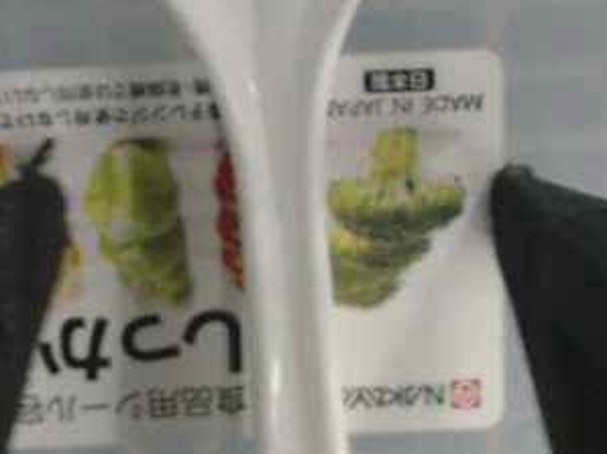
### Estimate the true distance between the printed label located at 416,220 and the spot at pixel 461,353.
2.0 centimeters

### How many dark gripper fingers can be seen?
Two

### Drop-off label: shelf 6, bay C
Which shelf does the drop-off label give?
Shelf 6

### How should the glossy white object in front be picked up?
Grip it gently by its narrow part so that it doesn't slip.

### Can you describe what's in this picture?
A glossy white handle-like object is between two dark gripper fingers, in front of an upside-down label with Japanese text and pictures of vegetables.

